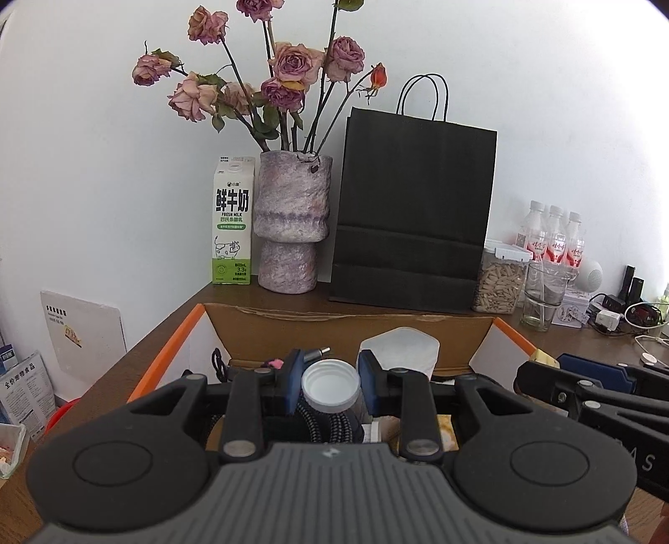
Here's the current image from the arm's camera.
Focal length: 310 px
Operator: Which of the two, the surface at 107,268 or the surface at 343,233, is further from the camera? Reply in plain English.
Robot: The surface at 107,268 sits farther back.
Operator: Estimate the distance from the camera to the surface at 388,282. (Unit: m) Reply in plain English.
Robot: I'd estimate 0.526m.
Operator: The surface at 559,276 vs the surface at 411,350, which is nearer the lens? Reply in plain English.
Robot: That's the surface at 411,350.
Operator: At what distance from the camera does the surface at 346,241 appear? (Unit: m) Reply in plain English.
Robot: Close to 0.513m.
